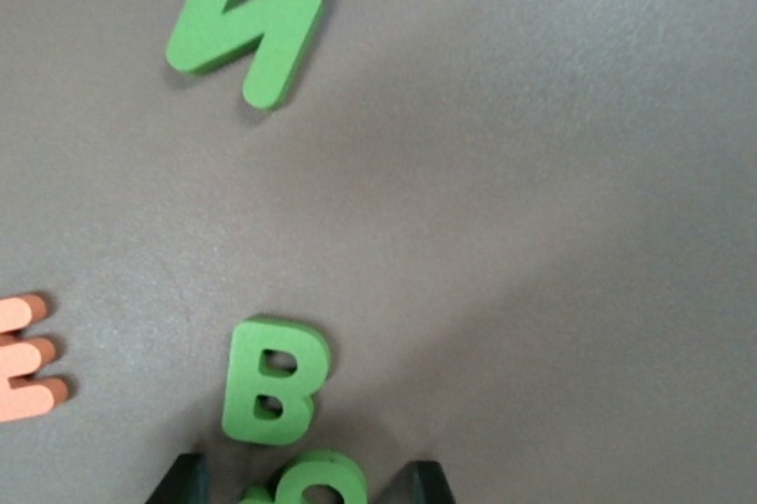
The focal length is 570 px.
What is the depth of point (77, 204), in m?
0.15
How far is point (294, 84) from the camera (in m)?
0.14
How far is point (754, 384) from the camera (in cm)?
14.6
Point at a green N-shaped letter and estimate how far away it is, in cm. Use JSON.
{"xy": [218, 28], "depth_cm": 13.5}
